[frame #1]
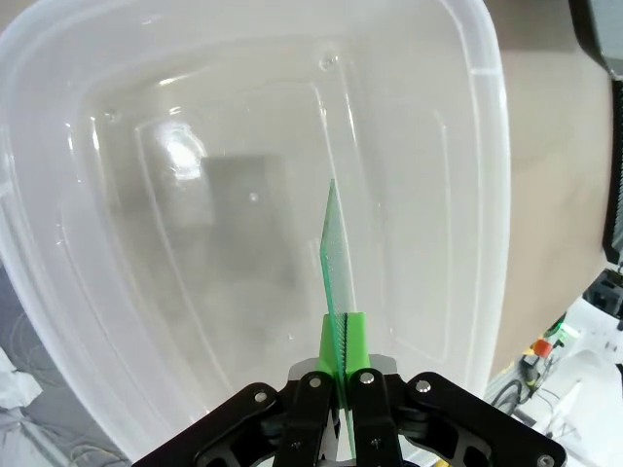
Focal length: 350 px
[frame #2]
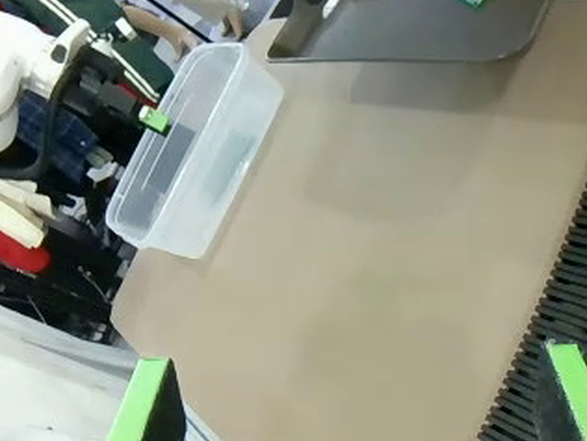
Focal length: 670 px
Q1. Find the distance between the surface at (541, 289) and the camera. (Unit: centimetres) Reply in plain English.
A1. 53.3 centimetres.

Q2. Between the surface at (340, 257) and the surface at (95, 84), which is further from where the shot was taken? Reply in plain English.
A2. Probably the surface at (95, 84).

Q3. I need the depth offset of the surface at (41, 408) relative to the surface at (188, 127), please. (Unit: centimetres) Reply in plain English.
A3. It's 94.9 centimetres farther away.

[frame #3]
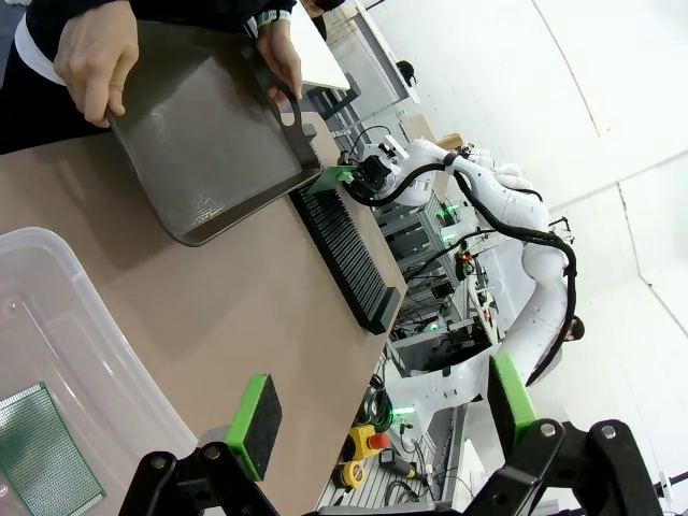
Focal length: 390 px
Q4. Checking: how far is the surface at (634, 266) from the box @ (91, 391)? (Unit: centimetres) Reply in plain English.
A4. That's roughly 510.3 centimetres.

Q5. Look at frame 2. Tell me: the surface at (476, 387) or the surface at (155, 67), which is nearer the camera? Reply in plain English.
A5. It's the surface at (476, 387).

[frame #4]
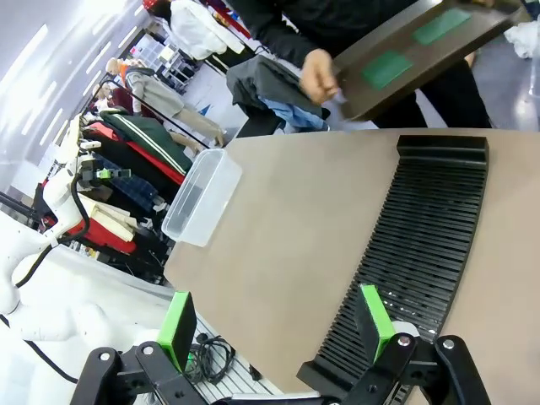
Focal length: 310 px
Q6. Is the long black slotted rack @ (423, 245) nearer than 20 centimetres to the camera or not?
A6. No.

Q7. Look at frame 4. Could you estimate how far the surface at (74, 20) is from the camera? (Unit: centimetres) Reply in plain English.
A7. That's 322.7 centimetres.

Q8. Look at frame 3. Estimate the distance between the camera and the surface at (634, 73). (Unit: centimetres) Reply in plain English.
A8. Its depth is about 293.3 centimetres.

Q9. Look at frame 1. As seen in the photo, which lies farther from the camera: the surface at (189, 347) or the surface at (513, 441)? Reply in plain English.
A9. That's the surface at (189, 347).

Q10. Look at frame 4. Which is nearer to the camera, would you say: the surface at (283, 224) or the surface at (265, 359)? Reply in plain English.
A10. The surface at (265, 359) is in front.

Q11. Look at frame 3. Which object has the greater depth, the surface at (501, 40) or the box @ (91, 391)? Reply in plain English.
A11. The more distant is the surface at (501, 40).

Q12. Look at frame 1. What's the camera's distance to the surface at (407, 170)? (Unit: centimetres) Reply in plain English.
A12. Roughly 22.2 centimetres from the viewpoint.

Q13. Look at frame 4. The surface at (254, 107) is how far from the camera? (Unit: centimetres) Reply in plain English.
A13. Maybe 228.1 centimetres.

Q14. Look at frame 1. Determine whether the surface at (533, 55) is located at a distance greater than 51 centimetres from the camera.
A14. No.

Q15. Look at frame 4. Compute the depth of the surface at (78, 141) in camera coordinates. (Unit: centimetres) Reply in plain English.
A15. About 170.8 centimetres.

